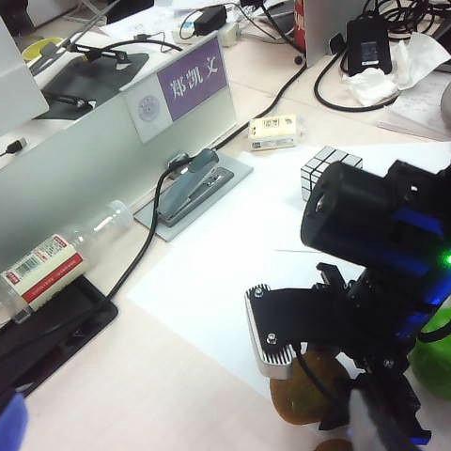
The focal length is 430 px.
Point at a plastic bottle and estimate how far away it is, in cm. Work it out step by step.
Pixel: (23, 288)
Endpoints: (1, 305), (126, 206)
Apparent span = sqrt((126 - 1)**2 + (305 - 206)**2) = 159 px
Actual span ~ 19.8 cm
Depth = focal length * actual span / apparent span = 430 * 19.8 / 159 = 53.5 cm
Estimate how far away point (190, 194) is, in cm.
62.0
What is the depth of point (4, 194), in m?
0.521
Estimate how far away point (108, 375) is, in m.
0.482
